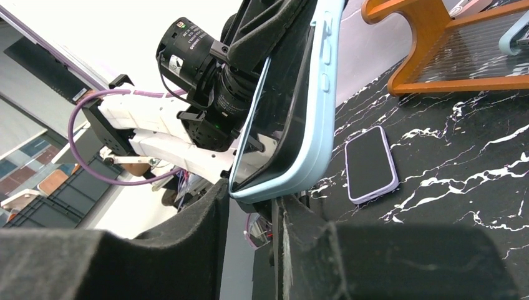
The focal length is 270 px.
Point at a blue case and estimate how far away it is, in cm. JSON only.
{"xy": [296, 180], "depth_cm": 9.3}
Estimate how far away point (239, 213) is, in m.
0.67
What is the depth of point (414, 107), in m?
0.46
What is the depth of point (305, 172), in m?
0.09
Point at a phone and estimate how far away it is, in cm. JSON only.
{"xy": [370, 165], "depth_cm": 42.9}
